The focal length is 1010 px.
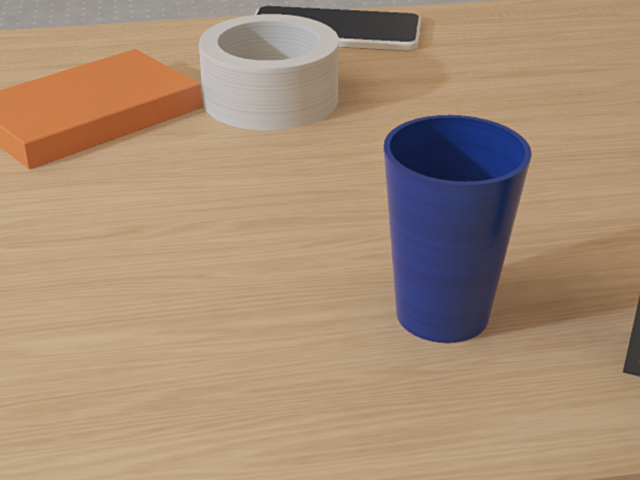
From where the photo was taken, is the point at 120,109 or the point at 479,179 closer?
the point at 479,179

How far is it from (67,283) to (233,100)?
21.1 cm

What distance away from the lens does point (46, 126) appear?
2.250 ft

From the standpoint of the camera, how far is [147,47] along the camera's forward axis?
0.852m

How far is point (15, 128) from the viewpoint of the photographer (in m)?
0.683

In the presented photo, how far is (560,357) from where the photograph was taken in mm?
517

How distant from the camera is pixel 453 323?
1.698ft

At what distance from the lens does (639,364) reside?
1.642 feet

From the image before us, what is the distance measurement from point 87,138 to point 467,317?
0.317m

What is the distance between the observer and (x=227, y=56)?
0.717 metres

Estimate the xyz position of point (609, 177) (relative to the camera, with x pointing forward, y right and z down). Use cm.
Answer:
(67.1, 19.2, -4.2)

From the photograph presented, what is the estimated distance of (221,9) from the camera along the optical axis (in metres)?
2.969

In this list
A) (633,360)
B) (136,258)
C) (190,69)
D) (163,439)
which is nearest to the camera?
(163,439)

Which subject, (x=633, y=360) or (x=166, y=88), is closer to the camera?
(x=633, y=360)

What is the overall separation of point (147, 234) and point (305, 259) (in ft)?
0.327

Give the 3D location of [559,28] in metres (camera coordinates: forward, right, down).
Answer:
(0.890, 0.211, -0.186)

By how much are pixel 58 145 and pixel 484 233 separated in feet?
1.087
